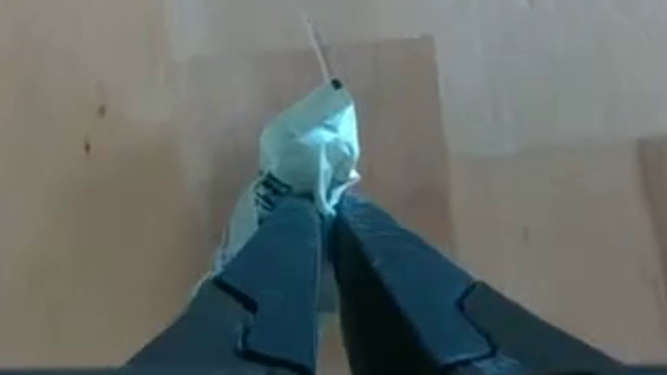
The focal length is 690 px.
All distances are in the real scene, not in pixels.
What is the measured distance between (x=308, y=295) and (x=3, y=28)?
73mm

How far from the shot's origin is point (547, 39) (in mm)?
113

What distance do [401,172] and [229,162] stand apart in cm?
2.8

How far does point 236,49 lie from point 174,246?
3.3 centimetres

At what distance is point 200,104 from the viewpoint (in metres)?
0.111

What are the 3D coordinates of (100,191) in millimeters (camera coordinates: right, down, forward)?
(-38, 1, 110)

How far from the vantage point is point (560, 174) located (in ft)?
0.371

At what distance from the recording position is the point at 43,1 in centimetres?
10.9

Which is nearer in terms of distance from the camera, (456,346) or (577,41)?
(456,346)

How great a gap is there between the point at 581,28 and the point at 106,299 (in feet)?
0.289

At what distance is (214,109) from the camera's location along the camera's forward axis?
0.363 ft

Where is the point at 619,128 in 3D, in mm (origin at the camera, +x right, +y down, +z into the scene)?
(45, -10, 113)

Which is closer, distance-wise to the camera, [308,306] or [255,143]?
[308,306]

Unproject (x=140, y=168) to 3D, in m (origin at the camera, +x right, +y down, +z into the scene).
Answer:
(-0.031, -0.003, 0.111)

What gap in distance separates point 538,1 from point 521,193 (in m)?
0.031

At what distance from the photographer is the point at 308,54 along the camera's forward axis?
11.1 centimetres

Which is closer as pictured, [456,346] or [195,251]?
[456,346]

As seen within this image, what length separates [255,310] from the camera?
69mm

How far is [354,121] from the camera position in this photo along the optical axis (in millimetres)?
106

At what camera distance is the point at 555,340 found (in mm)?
68

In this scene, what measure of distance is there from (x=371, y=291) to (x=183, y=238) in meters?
0.039
